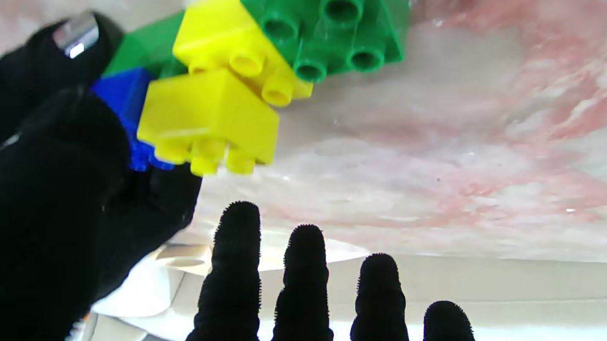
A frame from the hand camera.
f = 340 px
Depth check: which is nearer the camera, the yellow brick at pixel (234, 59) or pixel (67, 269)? pixel (67, 269)
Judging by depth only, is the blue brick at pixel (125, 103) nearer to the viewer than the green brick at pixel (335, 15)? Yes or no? no
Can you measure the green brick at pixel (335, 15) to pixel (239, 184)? ~20.3 cm
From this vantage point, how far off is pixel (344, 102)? ~15.3 cm
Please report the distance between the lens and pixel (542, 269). ~32.9 cm
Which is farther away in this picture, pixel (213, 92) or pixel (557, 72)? pixel (557, 72)
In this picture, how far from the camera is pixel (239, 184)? ~27.3 cm
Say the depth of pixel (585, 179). ~18.8 cm
